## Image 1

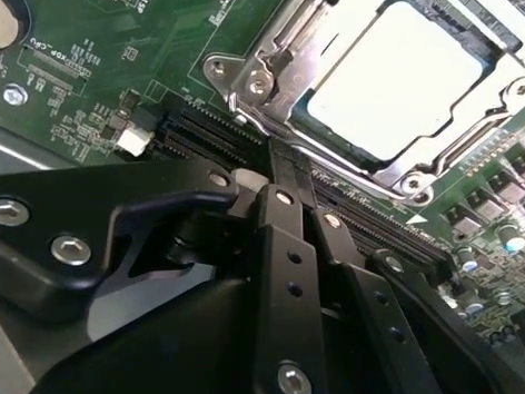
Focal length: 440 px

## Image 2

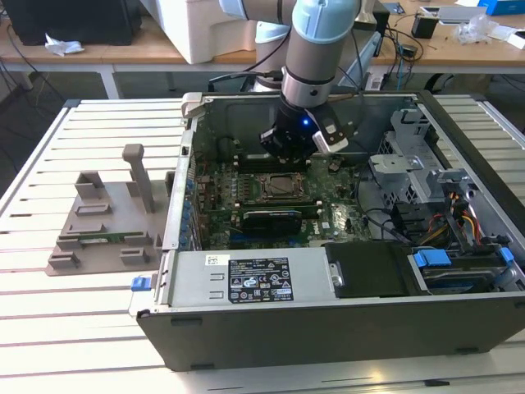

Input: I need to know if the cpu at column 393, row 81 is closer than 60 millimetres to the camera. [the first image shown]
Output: No.
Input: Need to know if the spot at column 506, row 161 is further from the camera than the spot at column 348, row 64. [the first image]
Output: Yes.
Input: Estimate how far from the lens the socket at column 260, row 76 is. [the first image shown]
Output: 137 millimetres.
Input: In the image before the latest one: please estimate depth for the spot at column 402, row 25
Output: 126 millimetres.
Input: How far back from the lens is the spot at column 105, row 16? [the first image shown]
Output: 131 millimetres.
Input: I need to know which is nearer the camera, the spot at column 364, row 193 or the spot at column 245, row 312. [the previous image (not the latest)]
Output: The spot at column 245, row 312.
